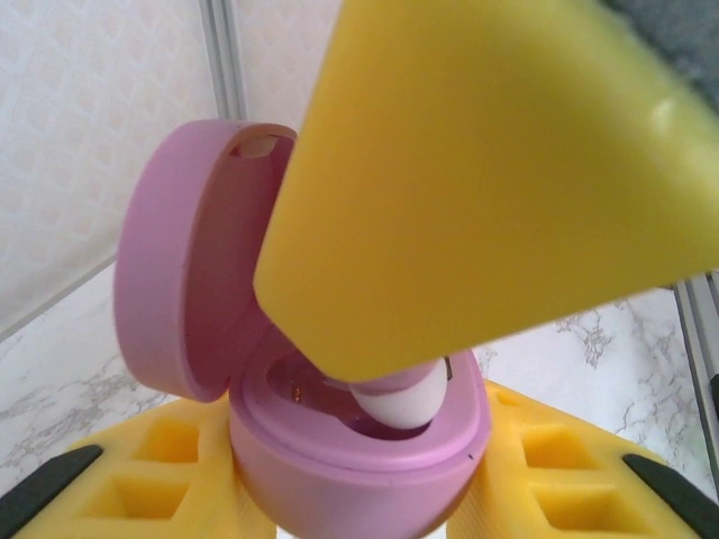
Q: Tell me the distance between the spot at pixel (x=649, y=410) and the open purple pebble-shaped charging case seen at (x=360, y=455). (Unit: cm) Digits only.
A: 49.7
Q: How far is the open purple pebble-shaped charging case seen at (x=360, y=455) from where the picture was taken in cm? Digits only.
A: 5.0
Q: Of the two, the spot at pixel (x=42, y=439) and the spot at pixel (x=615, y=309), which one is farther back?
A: spot at pixel (x=615, y=309)
